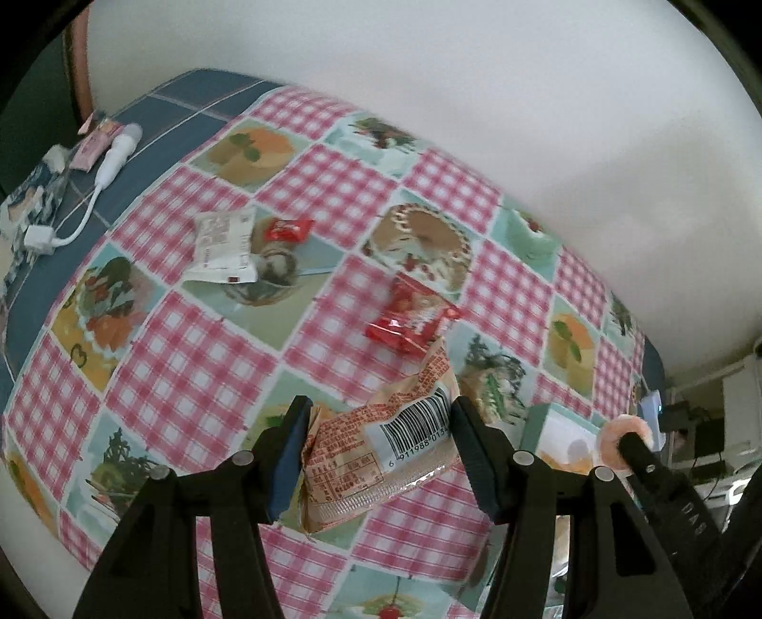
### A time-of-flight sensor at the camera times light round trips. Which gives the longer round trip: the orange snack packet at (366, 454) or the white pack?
The white pack

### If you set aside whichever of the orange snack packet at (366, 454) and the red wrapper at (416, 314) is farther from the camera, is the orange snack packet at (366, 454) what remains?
Yes

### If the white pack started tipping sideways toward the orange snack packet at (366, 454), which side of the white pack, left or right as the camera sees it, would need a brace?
Right

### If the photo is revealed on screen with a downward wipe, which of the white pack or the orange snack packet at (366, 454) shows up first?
The white pack

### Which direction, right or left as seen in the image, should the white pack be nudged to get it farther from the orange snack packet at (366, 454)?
Left

